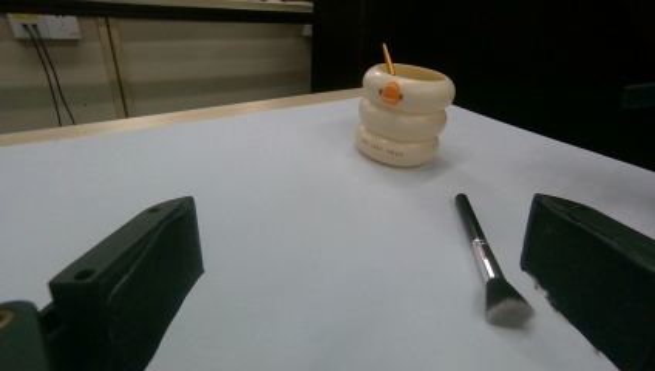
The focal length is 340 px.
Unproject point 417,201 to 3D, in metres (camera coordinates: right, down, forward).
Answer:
(0.088, 0.015, 0.328)

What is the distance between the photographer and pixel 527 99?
985 millimetres

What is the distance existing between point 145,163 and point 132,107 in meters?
1.27

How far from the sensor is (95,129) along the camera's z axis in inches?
17.29

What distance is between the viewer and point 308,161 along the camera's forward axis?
1.234ft

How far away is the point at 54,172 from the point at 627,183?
63.0cm

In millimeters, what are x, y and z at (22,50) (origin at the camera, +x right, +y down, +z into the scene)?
(-980, -436, 1071)

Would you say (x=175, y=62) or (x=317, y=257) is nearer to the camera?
(x=317, y=257)

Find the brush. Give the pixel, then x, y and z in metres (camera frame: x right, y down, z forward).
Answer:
(485,263), at (0.117, 0.057, 0.246)

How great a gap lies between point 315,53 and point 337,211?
1.34m

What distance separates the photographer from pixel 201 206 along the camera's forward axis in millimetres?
284

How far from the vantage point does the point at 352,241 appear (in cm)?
26.6

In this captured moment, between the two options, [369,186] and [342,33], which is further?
[342,33]

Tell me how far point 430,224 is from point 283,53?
66.09 inches

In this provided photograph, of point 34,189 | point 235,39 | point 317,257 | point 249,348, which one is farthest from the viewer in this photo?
point 235,39

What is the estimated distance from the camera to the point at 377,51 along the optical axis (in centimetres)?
152.9

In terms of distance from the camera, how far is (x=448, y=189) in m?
0.36

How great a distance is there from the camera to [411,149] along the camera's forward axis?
0.37 meters
